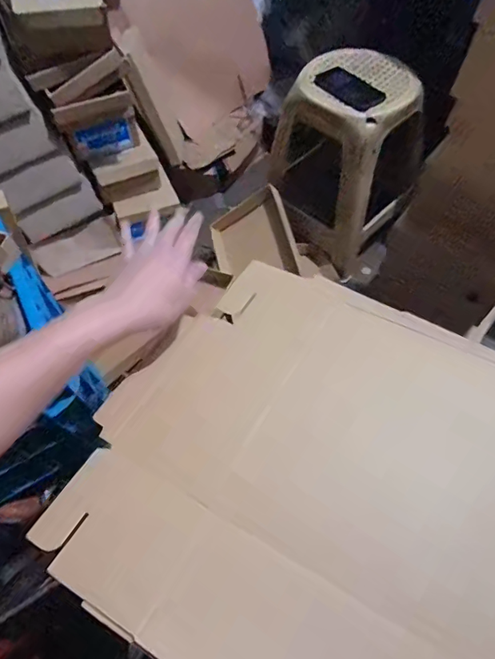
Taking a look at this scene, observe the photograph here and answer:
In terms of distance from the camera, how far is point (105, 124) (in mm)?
1057

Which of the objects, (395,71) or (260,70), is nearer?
(395,71)

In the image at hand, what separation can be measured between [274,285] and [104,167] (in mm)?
743

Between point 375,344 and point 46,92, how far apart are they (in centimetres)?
83.2

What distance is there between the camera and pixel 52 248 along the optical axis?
1220 mm

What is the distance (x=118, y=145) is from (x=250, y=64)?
23.31 inches

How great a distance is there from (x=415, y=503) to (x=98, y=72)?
3.290 feet

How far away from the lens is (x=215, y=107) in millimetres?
1526

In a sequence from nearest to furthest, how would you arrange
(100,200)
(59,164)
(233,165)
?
(59,164), (100,200), (233,165)

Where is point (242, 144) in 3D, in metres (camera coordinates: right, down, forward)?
(-0.017, -0.577, 1.403)

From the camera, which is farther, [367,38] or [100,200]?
[367,38]

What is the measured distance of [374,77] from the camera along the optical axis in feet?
3.316

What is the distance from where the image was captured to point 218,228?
126.7cm

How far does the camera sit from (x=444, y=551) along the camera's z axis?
1.799ft

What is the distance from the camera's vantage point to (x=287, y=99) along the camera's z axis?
1.065 m

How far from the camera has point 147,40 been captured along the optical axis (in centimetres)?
132.9

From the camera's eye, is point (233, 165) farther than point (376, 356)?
Yes

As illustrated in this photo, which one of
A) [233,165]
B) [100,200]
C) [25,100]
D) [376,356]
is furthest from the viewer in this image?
[233,165]

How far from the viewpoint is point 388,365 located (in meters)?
0.677

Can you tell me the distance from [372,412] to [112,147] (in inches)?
34.84

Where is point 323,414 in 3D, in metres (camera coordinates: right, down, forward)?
(0.120, 0.135, 0.716)

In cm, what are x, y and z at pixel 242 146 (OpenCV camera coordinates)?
(-1.5, -56.9, 140.3)

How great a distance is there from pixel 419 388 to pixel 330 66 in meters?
0.803
